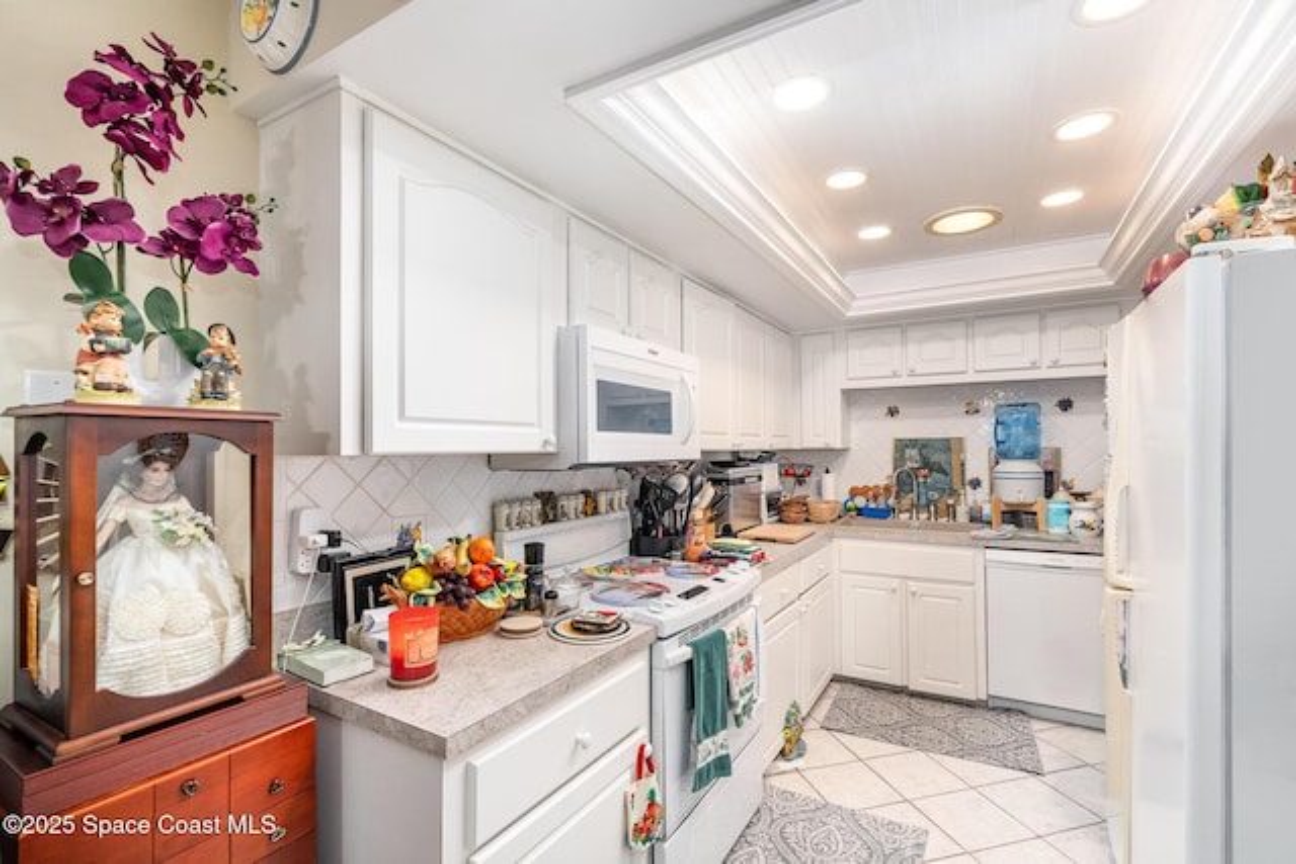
Tell me the actual length of the doll in white dress. Report lengths in m. A rough figure will do.

Somewhere around 0.4m.

Tell me the actual length of the green dish towel. Report lengths in m. A rough figure will do.

Somewhere around 0.4m.

What width must the gripper clear to close on the red candle (m)? A rough figure will do.

Maybe 0.1m.

Quick check: width of the doll in white dress (m)? A rough figure will do.

Looks like 0.2m.

